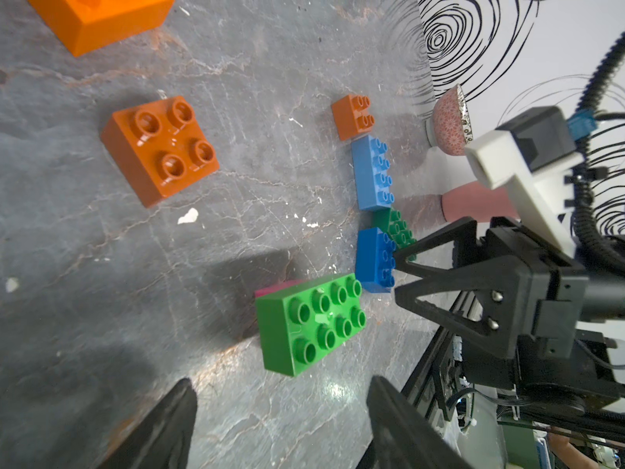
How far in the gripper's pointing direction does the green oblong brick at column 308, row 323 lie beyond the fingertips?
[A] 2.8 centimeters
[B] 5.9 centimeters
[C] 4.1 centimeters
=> [A]
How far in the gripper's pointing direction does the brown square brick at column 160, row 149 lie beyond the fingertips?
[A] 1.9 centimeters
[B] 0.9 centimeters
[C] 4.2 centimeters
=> [C]
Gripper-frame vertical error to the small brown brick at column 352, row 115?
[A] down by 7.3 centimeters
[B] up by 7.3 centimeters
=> [B]
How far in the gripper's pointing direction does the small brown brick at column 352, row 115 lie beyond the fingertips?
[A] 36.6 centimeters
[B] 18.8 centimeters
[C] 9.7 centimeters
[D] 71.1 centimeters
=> [B]
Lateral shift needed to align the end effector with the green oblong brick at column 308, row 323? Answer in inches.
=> Right by 0.5 inches.
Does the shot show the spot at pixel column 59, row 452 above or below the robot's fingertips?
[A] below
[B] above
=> [A]
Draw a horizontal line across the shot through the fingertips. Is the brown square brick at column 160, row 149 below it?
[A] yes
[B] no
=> [B]
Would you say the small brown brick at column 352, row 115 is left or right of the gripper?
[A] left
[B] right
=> [B]
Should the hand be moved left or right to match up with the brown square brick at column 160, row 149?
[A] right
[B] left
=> [B]
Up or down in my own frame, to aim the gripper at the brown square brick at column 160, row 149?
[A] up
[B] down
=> [A]
